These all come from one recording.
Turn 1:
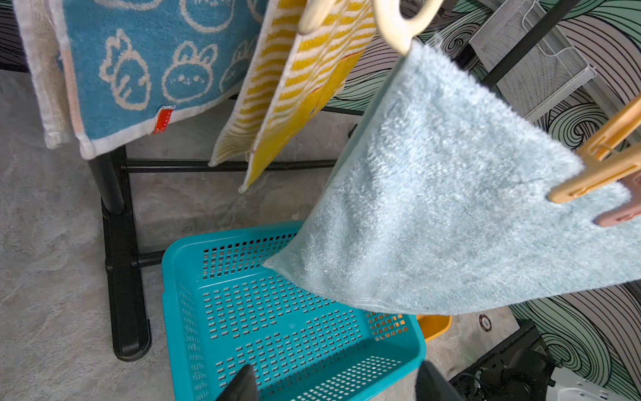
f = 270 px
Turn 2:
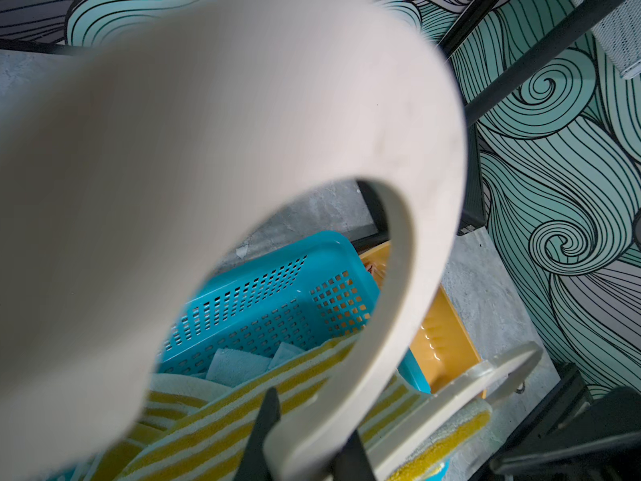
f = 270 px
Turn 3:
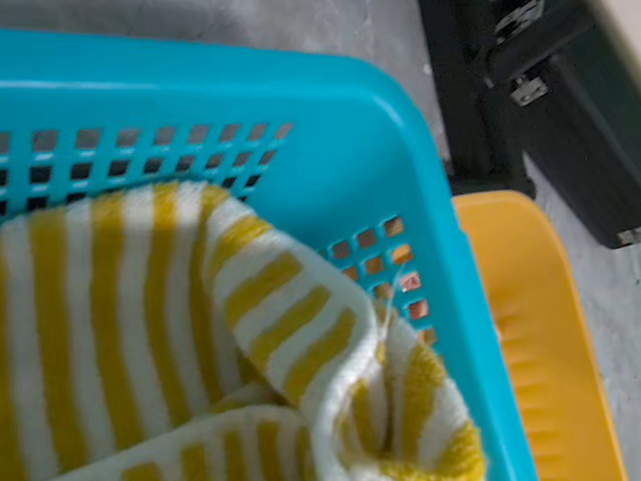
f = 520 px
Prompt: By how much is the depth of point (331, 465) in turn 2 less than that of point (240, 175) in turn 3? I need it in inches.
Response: 5 inches

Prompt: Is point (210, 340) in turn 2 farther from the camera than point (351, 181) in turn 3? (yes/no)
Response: Yes

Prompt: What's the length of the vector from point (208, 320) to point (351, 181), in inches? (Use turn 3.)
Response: 3 inches

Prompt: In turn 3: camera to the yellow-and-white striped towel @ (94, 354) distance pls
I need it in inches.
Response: 6 inches

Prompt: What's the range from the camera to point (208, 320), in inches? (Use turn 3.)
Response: 7 inches

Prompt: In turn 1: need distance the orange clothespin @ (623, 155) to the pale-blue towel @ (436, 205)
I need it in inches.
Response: 3 inches

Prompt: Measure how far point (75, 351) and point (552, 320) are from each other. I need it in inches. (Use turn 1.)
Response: 40 inches

